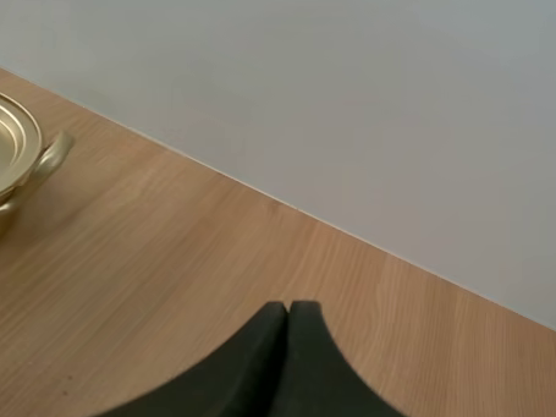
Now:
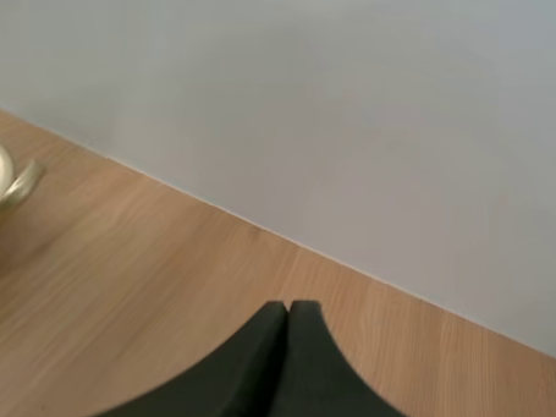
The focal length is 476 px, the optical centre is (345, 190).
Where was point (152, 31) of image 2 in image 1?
[175, 4]
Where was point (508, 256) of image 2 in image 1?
[526, 235]
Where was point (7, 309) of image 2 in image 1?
[40, 274]
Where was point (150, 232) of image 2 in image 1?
[173, 204]
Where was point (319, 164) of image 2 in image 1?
[339, 140]
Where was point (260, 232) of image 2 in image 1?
[280, 206]
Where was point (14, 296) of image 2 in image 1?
[45, 262]
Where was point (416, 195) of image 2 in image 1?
[434, 172]
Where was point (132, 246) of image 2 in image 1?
[156, 216]
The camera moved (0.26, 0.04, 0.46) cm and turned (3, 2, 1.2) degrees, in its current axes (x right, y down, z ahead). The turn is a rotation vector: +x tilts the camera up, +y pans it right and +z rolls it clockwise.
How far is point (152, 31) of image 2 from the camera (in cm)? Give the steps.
Same point in image 1: (175, 4)
Lens distortion: small
Without the rotation = (175, 4) rotated by (-3, -2, -1.2) degrees = (156, 34)
Shift in x = 156 − 152 = 4 px, too small to triangulate
Depth by eye ≈ 42.8 cm
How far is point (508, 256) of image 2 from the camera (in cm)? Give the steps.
Same point in image 1: (526, 235)
Lens distortion: small
Without the rotation = (526, 235) rotated by (-3, -2, -1.2) degrees = (509, 256)
Shift in x = 509 − 508 = 1 px, too small to triangulate
Depth by eye ≈ 45.7 cm
